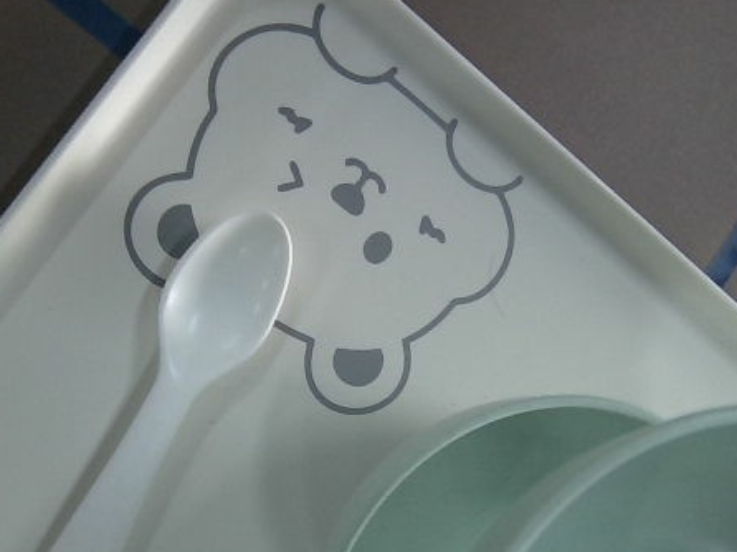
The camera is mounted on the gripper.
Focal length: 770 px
In this picture, how far from the camera is the surface at (172, 323) in cm? Round it.
22 cm.
Could you estimate how far the surface at (663, 526) is from the camera in cm? Round it.
19 cm.
What's the range from the camera to the surface at (304, 541) in cm? Round it.
24 cm.
Work out how far the surface at (534, 65) is from the camera's viewpoint. [cm] Round it.
26 cm.
i need the depth for the surface at (166, 141)
[cm] Round it.
23 cm.
From the surface at (166, 141), how far is the surface at (534, 65) in cm? Round it.
12 cm.
How far away does the surface at (456, 295) sit from the point where this was shot in cm? Round it.
25 cm.
Roughly how far is the surface at (171, 220) from the surface at (172, 323) in the actual scene in cm? Round it.
3 cm.
